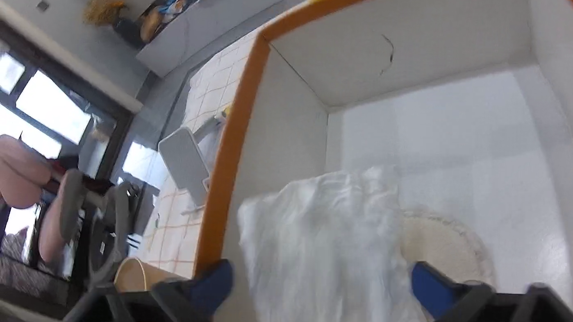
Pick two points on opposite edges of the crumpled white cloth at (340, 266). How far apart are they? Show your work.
Actual size ≈ 7.0 cm
Endpoints: (249, 287), (402, 252)
Apparent size = √((402 - 249)² + (287 - 252)²) = 157 px
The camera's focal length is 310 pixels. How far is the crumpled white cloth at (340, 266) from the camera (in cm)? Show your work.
Distance from the camera = focal length · actual size / apparent size = 310 · 7.0 / 157 = 13.8 cm
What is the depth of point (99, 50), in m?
1.653
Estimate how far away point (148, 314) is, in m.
0.074
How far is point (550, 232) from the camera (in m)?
0.155
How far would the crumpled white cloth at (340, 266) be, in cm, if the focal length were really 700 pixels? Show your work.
Distance from the camera = focal length · actual size / apparent size = 700 · 7.0 / 157 = 31.2 cm
